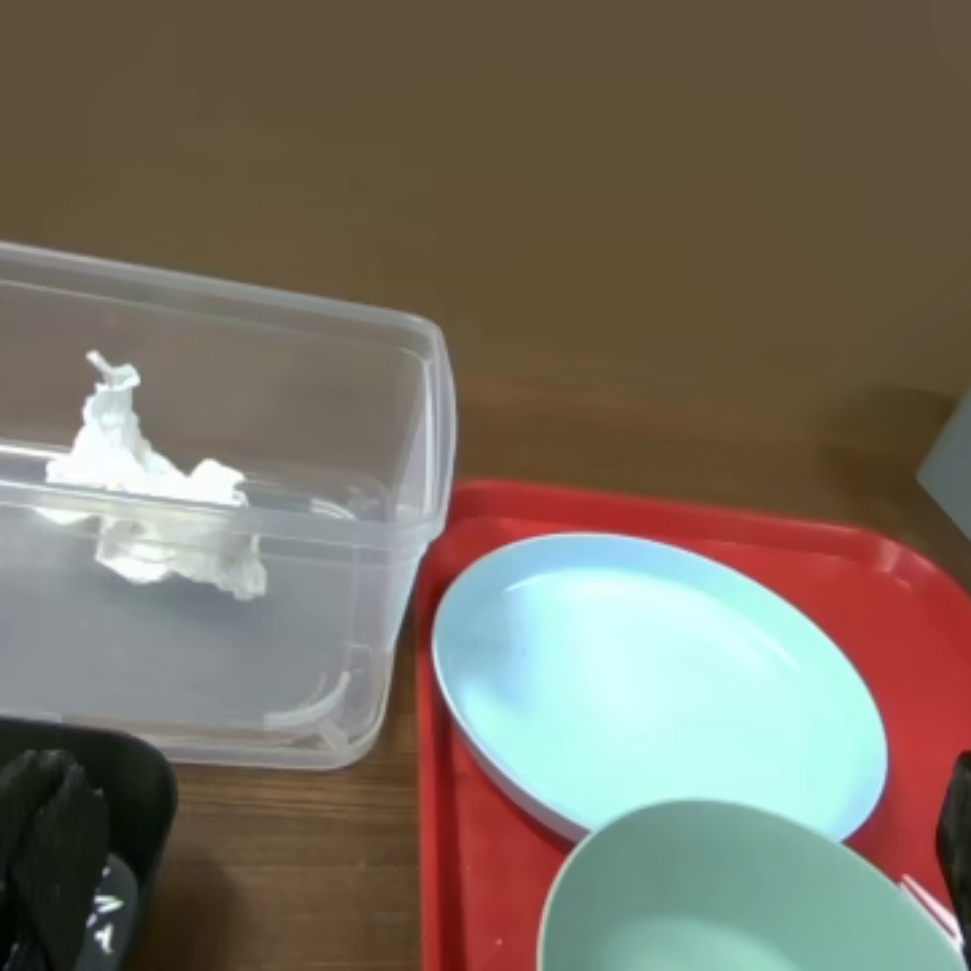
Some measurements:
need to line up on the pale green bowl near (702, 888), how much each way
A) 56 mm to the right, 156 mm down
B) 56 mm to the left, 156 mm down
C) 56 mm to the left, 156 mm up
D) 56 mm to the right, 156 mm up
A
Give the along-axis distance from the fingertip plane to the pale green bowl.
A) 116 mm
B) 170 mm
A
